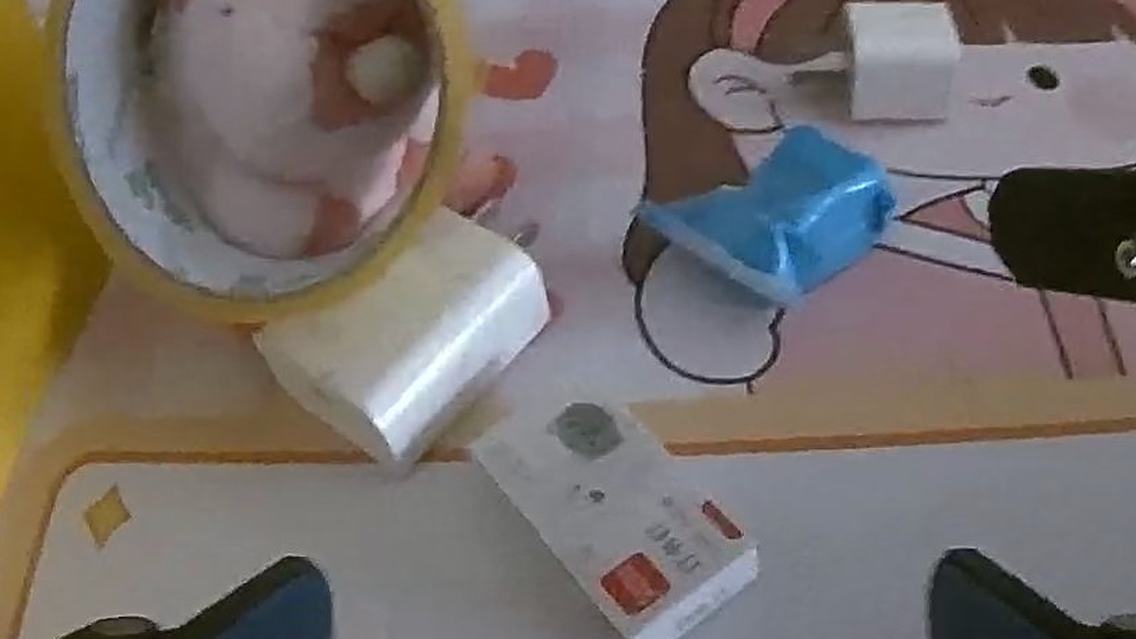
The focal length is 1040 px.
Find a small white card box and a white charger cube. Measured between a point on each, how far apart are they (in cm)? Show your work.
Small white card box: pixel (618, 532), depth ≈ 19.3 cm
White charger cube: pixel (898, 57), depth ≈ 26.1 cm
Offset in the image plane ≈ 13.0 cm
Depth offset = 26.1 - 19.3 = 6.8 cm
Straight-line distance = sqrt(offset in the image plane^2 + depth offset^2) = sqrt(13.0^2 + 6.8^2) = 14.7 cm
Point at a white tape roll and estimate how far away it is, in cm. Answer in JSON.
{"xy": [409, 350], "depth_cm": 20.9}
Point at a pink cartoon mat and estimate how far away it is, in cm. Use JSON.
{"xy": [1093, 455], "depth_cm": 21.0}
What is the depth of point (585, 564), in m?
0.19
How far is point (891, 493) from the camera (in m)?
0.21
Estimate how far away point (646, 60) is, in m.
0.30
